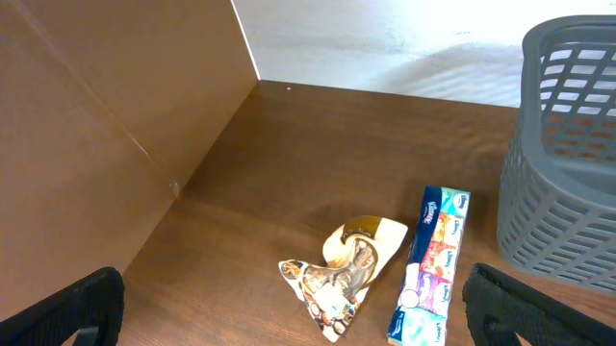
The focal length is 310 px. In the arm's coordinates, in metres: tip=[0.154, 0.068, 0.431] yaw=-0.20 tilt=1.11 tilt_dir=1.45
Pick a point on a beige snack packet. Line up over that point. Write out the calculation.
Beige snack packet: pixel (360, 246)
Where the gripper would land: below the picture
Offset right in the picture ≈ 0.019 m
Offset up in the picture ≈ 0.187 m
Picture right, in the arm's axes = (cos(yaw), sin(yaw)) = (cos(-0.20), sin(-0.20)) = (0.980, -0.199)
Picture up, in the arm's axes = (-sin(yaw), cos(yaw)) = (0.199, 0.980)
Move = offset right × picture right + offset up × picture up = 0.019 × (0.980, -0.199) + 0.187 × (0.199, 0.980) = (0.056, 0.179) m
Goal = tip + move = (0.154, 0.068) + (0.056, 0.179) = (0.210, 0.247) m
Distance to move = √(0.056² + 0.179²) = 0.188 m
Already lined up (within 0.02 m)? 0.188 ≥ 0.02, so no
